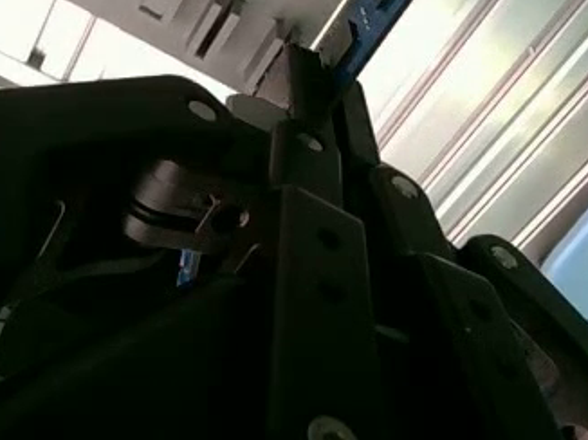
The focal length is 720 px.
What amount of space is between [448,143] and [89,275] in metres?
0.353

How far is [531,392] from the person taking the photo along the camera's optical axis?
8.7 centimetres

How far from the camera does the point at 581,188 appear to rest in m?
0.443

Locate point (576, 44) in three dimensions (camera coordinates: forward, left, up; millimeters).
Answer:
(387, -154, 96)

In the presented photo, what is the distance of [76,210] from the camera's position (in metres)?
0.099

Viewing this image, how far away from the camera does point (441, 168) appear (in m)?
0.436

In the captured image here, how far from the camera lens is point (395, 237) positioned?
4.49 inches

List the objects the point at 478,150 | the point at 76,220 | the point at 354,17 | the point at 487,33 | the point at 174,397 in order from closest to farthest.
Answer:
the point at 174,397 → the point at 76,220 → the point at 354,17 → the point at 487,33 → the point at 478,150

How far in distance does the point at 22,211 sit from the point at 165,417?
0.089 feet

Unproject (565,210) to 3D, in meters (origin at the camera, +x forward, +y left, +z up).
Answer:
(0.453, -0.169, 0.007)

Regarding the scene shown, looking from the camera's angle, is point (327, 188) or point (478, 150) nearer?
point (327, 188)

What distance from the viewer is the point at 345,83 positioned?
14.8cm

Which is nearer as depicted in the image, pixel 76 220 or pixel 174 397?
pixel 174 397

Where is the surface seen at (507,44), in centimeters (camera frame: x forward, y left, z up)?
(38.7, -11.7, 9.6)

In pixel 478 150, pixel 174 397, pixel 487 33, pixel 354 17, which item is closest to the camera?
pixel 174 397

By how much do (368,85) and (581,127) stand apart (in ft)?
0.421

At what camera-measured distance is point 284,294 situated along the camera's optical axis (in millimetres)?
82

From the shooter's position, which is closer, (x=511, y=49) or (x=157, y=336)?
(x=157, y=336)

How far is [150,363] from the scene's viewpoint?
73mm

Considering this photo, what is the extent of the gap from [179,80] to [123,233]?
28 mm

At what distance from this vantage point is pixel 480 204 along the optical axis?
1.483ft

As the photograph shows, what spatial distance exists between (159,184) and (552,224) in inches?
15.68
